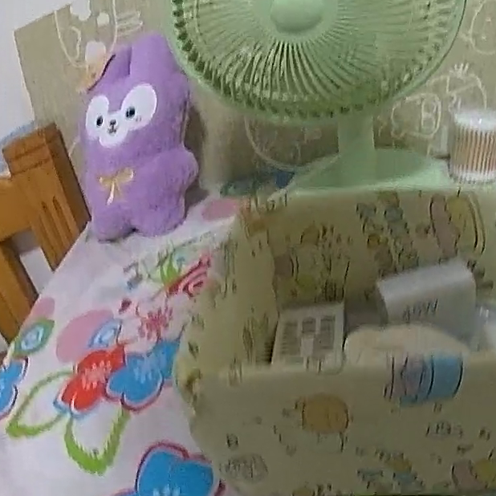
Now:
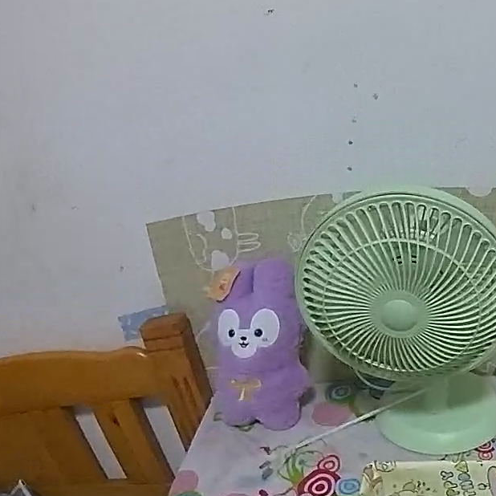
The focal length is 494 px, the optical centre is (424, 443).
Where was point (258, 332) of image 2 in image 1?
[131, 112]
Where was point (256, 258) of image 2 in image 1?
[136, 37]
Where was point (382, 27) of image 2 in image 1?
out of view
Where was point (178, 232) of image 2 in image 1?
[49, 31]
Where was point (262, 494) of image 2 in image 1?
[125, 304]
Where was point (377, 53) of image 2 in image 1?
out of view
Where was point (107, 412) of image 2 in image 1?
out of view
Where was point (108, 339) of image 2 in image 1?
out of view
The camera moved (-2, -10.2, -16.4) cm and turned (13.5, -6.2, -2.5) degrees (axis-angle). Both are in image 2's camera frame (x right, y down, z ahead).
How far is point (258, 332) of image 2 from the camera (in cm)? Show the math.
In image 1: (131, 112)
Lens distortion: too large to triangulate
Estimated depth ≈ 59.7 cm
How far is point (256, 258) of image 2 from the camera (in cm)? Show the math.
In image 1: (136, 37)
Lens distortion: too large to triangulate
Estimated depth ≈ 61.0 cm
